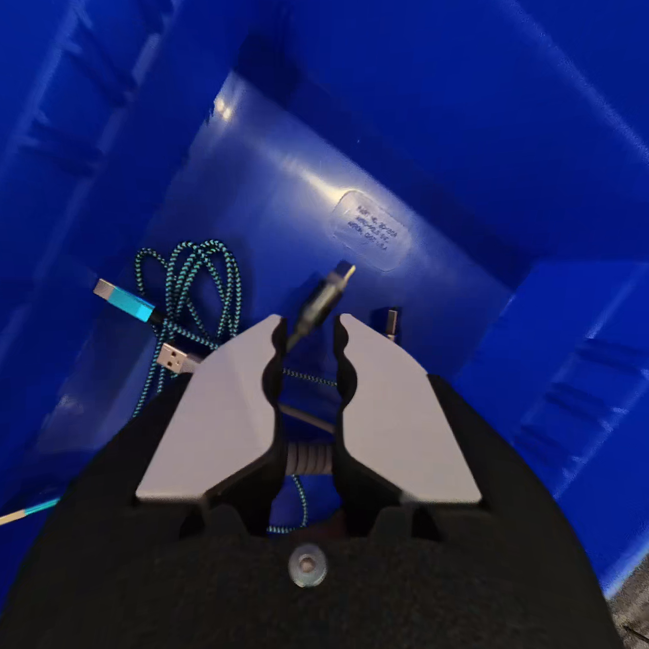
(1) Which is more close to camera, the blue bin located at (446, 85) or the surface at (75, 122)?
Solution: the surface at (75, 122)
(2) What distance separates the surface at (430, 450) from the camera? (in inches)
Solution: approximately 2.8 in
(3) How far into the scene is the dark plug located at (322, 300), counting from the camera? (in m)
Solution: approximately 0.157 m
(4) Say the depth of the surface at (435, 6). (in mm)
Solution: approximately 98 mm
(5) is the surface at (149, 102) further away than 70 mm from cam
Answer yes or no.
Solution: yes
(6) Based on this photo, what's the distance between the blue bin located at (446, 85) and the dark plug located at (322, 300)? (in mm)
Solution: approximately 92 mm
